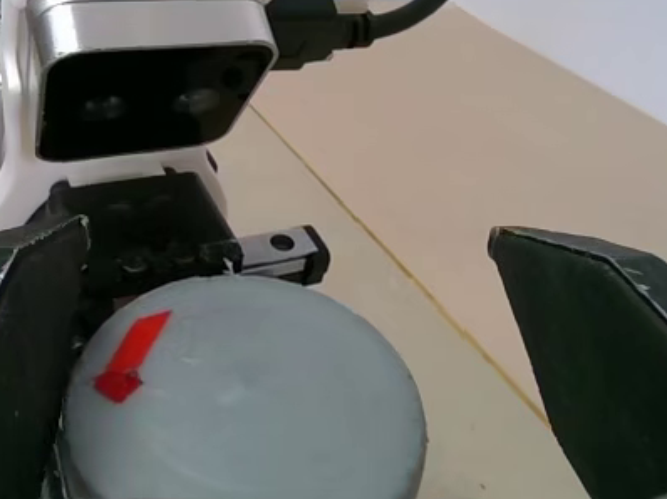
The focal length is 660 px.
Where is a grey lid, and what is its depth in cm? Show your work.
Location: (274, 409)
Endpoints: (84, 353), (420, 468)
Apparent size = sqrt((420 - 84)**2 + (468 - 353)**2) = 355 px
Actual size ~ 4.8 cm
Depth = focal length * actual size / apparent size = 660 * 4.8 / 355 = 8.9 cm
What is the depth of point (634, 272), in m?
0.07
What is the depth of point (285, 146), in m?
0.53
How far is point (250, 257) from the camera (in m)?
0.15
